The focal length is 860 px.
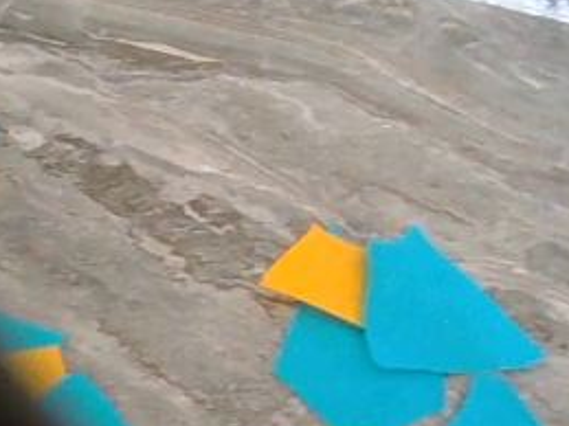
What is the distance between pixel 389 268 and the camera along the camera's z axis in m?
0.366

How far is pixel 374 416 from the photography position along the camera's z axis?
319mm

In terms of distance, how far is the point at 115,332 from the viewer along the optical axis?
31.9cm

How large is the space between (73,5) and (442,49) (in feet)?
0.648

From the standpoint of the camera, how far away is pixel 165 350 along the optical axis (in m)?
0.319

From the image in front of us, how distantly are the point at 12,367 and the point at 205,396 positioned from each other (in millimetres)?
72

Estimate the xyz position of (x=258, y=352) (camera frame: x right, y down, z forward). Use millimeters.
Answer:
(-10, 54, 328)

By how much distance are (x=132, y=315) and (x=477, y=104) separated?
22.4 centimetres

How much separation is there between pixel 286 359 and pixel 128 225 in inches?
3.47

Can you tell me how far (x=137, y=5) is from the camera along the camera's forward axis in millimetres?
459

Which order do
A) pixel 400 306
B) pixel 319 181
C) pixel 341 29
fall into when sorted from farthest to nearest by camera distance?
pixel 341 29 → pixel 319 181 → pixel 400 306

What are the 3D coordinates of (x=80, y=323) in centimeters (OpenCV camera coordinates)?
(-7.8, 4.2, 31.9)

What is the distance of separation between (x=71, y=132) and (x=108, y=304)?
97 millimetres

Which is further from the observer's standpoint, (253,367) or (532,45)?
(532,45)

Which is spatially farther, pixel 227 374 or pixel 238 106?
pixel 238 106

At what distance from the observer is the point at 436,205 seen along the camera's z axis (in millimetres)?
403

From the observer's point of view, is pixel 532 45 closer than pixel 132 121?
No

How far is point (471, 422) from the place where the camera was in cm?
32.4

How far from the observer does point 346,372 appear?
329 mm

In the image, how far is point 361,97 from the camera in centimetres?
44.5

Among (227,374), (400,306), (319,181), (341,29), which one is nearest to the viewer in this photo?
(227,374)

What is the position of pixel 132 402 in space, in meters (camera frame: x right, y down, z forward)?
(-0.055, 0.068, 0.301)

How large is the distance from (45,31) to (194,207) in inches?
5.28
